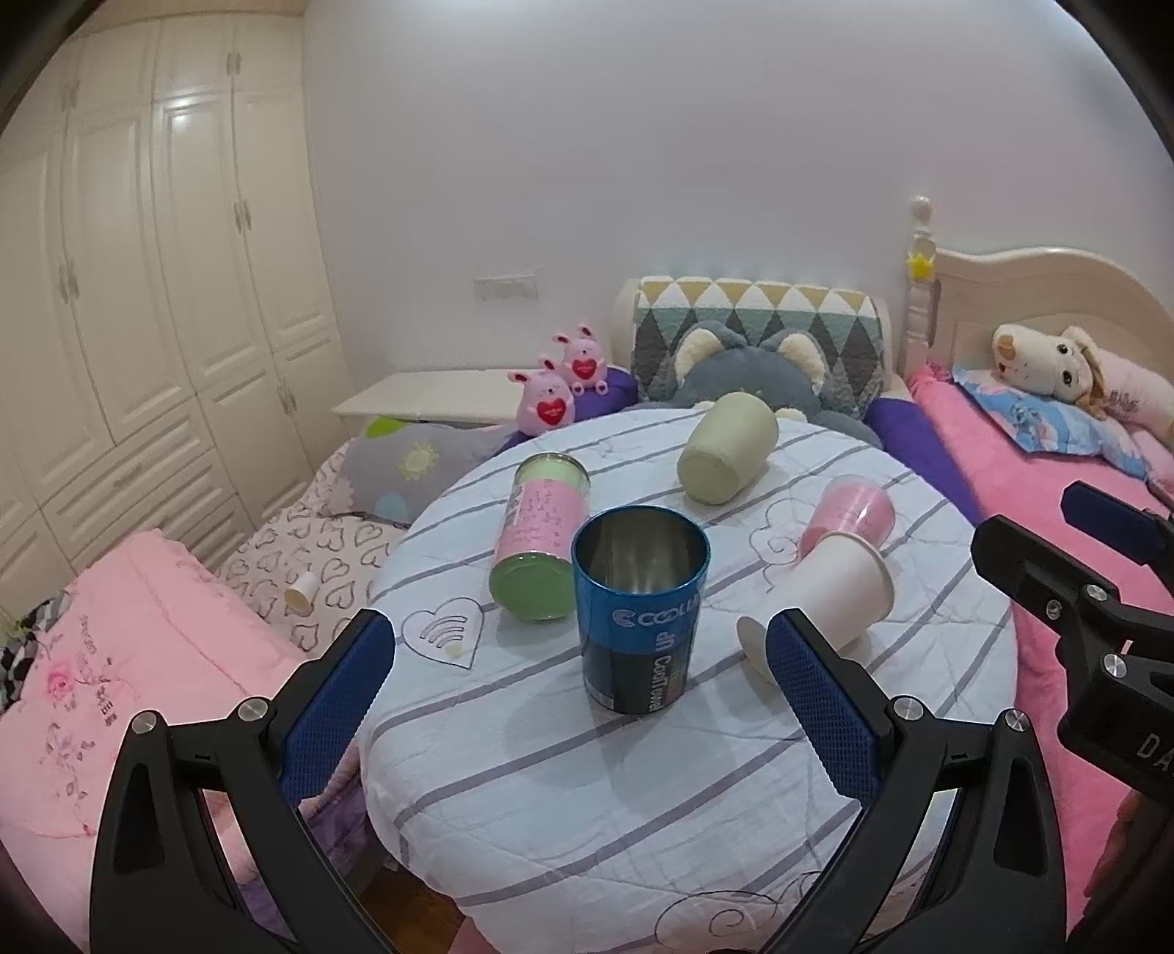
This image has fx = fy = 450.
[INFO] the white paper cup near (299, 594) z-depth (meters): 0.898
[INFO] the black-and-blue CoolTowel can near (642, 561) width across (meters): 0.059
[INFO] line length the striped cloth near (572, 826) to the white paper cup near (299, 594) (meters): 0.970
